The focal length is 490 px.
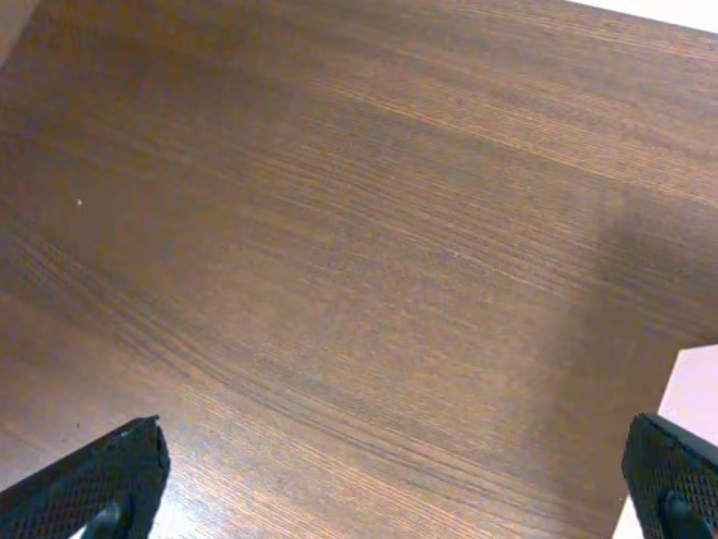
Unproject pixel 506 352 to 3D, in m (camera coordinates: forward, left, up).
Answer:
(0.359, -0.112, -0.063)

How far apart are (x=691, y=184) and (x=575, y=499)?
251mm

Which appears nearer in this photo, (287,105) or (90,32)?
(287,105)

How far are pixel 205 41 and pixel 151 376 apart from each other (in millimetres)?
323

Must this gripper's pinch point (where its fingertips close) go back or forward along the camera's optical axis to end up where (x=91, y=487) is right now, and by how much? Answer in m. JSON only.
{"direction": "back", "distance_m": 0.018}

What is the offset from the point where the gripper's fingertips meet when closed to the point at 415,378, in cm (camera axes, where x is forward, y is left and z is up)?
(27.6, -3.7, -4.9)

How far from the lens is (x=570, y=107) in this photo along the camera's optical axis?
389mm

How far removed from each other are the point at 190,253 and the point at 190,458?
171 millimetres

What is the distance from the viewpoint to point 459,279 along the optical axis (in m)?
0.38

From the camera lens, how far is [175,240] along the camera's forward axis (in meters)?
0.45

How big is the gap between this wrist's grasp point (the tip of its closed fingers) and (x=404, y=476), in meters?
0.29

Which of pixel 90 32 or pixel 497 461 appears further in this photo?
pixel 90 32

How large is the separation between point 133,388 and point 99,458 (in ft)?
1.25

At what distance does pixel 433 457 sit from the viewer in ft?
1.16

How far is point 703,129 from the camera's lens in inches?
14.17

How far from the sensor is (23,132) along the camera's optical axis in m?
0.52

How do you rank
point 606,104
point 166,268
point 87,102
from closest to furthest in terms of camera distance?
1. point 606,104
2. point 166,268
3. point 87,102

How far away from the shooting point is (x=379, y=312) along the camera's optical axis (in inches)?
15.29

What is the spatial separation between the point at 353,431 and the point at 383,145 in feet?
0.78

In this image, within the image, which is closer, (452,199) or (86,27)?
(452,199)

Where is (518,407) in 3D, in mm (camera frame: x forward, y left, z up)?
(348, -117, -102)

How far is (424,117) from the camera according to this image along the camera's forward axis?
0.42m

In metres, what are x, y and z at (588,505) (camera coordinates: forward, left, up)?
(0.323, -0.160, -0.164)

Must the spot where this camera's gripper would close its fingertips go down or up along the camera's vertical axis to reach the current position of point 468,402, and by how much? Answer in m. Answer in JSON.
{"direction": "down", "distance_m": 0.065}

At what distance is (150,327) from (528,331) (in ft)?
1.04

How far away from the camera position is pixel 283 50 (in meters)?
0.47

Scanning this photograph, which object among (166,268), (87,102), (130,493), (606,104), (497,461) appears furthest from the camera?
(87,102)
